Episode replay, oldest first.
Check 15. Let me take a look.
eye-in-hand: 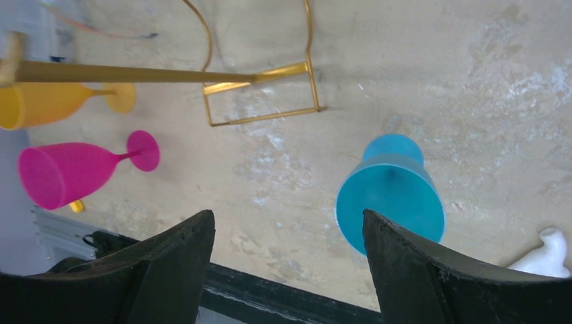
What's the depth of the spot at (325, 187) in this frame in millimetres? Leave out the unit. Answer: 417
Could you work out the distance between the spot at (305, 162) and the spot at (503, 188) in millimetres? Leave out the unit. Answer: 245
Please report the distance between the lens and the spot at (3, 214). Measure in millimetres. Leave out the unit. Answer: 630
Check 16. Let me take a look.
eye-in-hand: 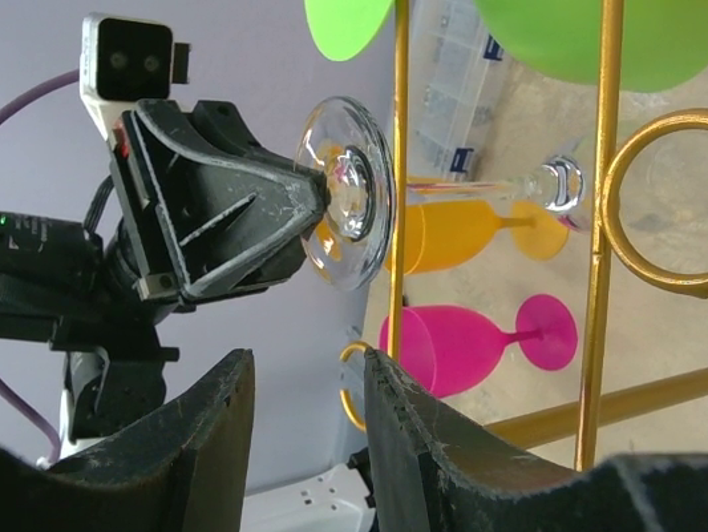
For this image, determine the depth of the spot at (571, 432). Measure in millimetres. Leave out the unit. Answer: 182
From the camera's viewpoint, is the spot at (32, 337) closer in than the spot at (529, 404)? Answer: yes
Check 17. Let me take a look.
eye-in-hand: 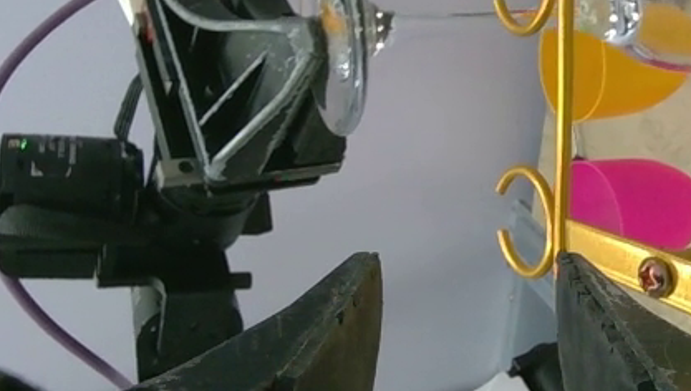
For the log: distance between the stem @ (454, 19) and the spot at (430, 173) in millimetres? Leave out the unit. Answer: 185
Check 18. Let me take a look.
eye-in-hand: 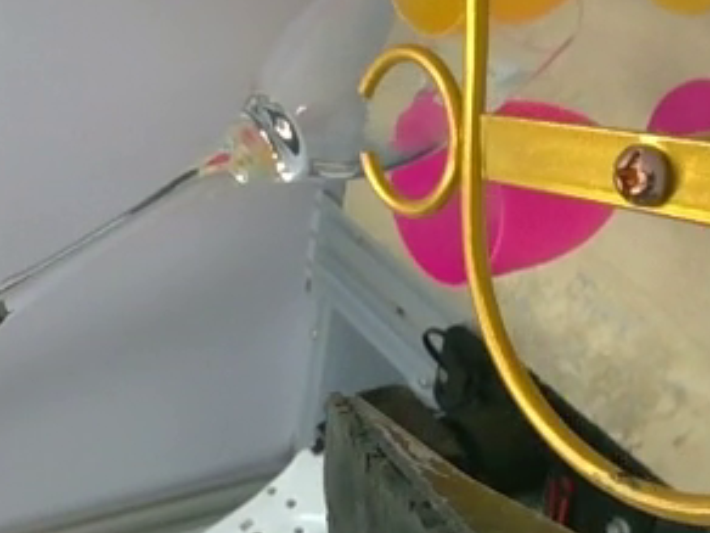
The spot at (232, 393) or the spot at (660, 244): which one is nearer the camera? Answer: spot at (660, 244)
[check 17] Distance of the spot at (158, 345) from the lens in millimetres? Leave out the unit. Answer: 408
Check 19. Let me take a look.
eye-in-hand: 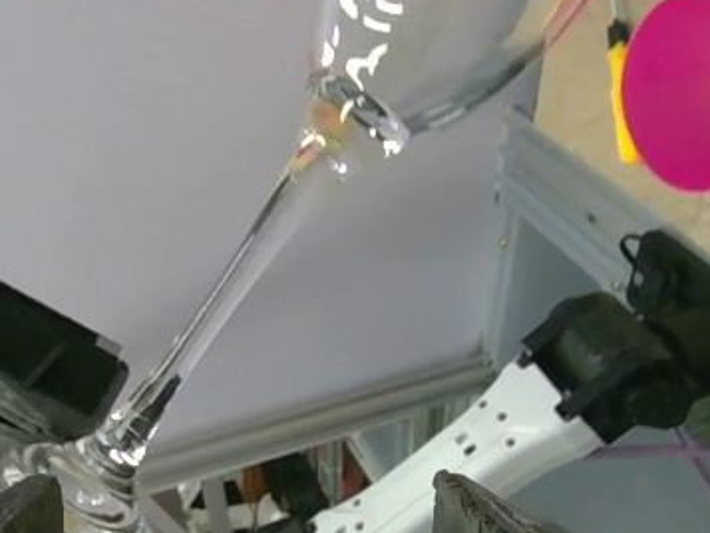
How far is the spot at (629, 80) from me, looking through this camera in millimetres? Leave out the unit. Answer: 419
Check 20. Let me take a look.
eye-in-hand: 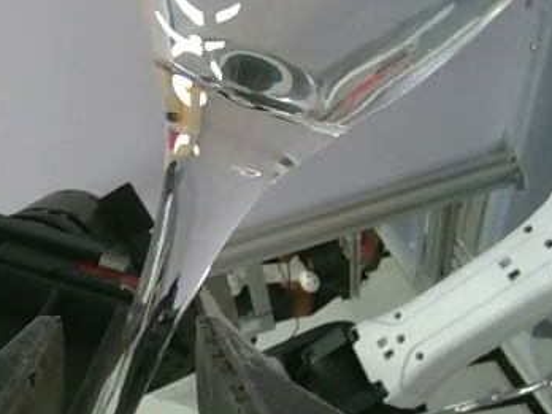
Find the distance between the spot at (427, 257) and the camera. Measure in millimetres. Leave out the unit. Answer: 1280
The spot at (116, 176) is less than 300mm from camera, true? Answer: no
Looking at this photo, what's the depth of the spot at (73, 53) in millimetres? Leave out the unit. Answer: 589
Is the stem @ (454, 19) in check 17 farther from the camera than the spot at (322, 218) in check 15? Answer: yes
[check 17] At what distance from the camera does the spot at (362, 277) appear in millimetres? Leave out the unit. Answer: 125
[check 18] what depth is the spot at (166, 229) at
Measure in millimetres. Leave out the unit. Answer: 853
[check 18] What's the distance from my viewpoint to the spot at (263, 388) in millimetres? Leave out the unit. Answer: 1000
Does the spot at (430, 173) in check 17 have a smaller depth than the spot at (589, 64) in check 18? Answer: no
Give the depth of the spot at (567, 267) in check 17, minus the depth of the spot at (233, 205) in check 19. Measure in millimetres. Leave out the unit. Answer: -614
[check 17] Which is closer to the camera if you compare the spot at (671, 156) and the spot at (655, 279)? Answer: spot at (655, 279)
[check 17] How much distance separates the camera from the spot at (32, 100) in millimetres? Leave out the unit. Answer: 691
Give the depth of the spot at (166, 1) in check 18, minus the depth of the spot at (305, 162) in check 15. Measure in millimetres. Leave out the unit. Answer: 338
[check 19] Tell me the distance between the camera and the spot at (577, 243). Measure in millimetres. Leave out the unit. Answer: 765
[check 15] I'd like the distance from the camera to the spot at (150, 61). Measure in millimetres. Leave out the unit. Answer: 462
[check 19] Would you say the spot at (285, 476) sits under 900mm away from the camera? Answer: no
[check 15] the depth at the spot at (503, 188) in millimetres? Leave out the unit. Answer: 341
